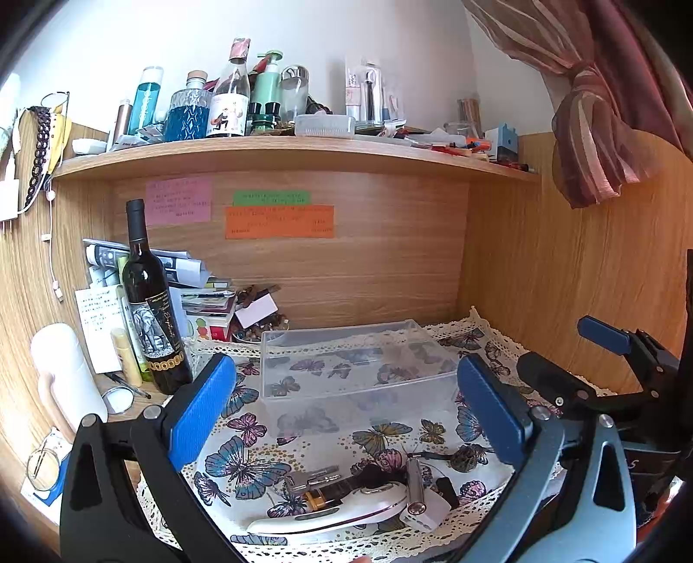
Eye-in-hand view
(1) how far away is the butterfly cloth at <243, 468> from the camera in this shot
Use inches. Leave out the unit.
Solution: 8.8
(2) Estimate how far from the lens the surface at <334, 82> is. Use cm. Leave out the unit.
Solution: 43.4
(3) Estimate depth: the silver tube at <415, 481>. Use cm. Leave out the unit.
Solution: 19.0
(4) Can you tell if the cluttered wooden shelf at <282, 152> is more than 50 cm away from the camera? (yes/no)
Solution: No.
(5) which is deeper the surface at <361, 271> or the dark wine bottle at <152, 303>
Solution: surface at <361, 271>
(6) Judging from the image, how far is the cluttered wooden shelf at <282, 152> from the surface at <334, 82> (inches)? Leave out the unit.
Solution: 12.0
